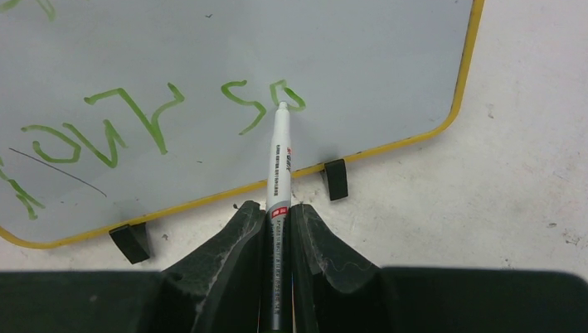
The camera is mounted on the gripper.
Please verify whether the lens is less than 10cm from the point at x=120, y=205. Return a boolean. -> false
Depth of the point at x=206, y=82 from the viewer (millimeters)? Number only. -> 173
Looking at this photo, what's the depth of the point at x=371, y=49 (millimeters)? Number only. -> 178
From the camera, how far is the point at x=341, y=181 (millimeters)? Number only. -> 235
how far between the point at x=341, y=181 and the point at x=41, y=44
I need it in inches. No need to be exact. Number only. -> 7
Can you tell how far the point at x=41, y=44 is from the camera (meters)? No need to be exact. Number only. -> 0.14
